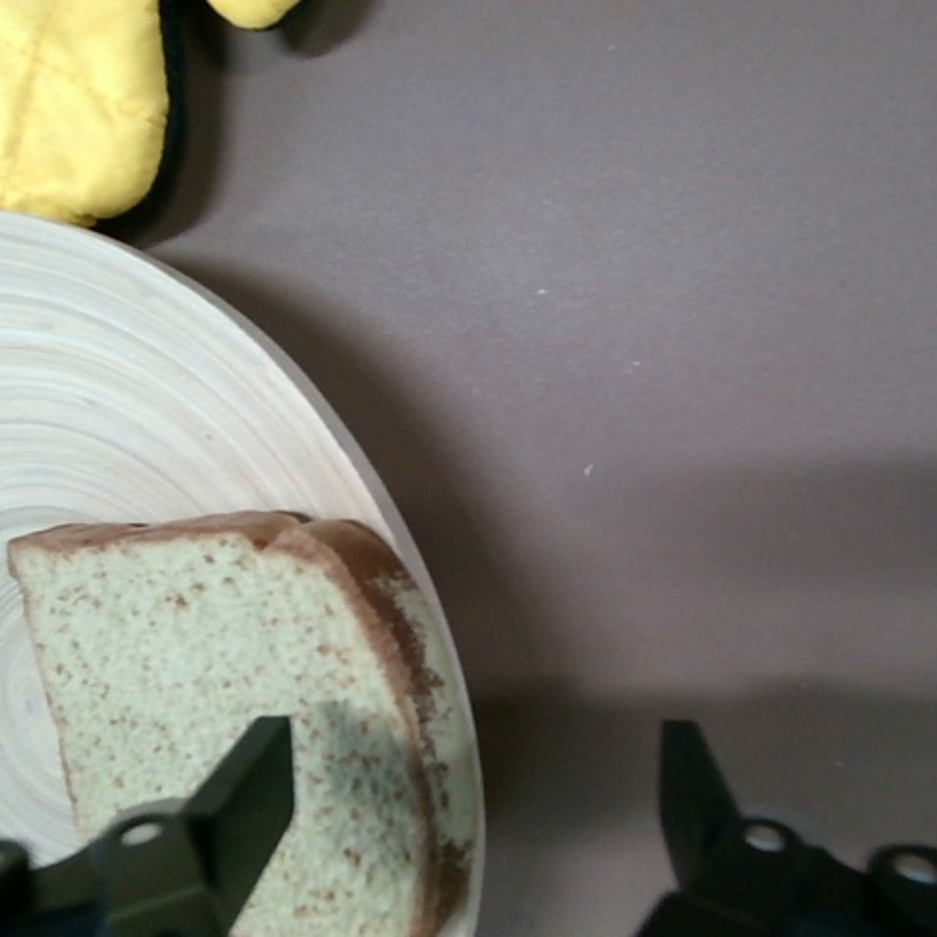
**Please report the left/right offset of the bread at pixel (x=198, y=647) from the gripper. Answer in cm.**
left by 6.9 cm

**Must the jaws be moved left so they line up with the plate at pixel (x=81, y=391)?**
yes

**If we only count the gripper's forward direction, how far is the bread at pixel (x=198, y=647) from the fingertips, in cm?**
1.8 cm

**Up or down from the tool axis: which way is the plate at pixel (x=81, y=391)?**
up

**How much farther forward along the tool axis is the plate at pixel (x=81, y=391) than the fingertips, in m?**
0.054 m

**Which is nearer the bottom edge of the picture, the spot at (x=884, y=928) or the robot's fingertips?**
the spot at (x=884, y=928)

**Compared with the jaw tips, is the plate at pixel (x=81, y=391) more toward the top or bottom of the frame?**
top

